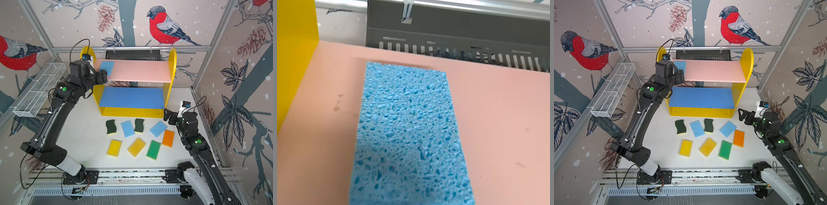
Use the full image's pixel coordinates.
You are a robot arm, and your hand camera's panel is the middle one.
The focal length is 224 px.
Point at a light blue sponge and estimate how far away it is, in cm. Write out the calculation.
Pixel: (410, 142)
Edge pixels: (357, 135), (460, 143)
Size in the image = sqrt((460 - 357)**2 + (143 - 135)**2) = 103 px
True size ~ 7.3 cm
Depth = focal length * true size / size in the image = 224 * 7.3 / 103 = 15.9 cm
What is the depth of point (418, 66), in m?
0.239
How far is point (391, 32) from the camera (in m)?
0.373
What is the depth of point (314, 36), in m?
0.224
